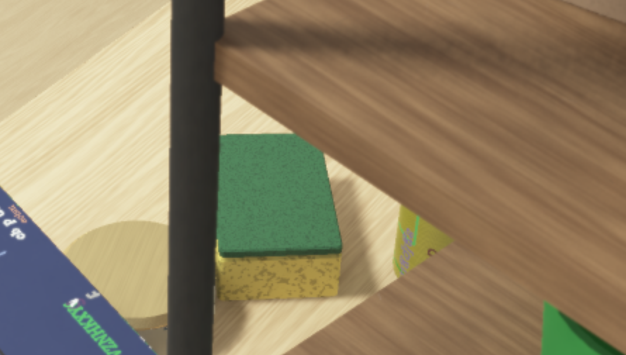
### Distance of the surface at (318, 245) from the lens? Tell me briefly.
The surface at (318, 245) is at a depth of 84.6 cm.

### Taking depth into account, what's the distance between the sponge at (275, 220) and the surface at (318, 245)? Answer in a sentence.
The segment joining the sponge at (275, 220) and the surface at (318, 245) has a length of 3.1 cm.

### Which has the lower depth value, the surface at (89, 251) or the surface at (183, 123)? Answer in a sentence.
From the camera's viewpoint, the closer of the surface at (89, 251) and the surface at (183, 123) is the surface at (183, 123).

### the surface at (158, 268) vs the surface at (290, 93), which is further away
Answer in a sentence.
Comparing the surface at (290, 93) and the surface at (158, 268), the more distant object is the surface at (158, 268).

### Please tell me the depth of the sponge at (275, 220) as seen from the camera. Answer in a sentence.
The range from the camera to the sponge at (275, 220) is 86.0 cm.

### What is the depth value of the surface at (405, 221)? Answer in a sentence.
Looking through the camera, the surface at (405, 221) is about 85.1 cm away.

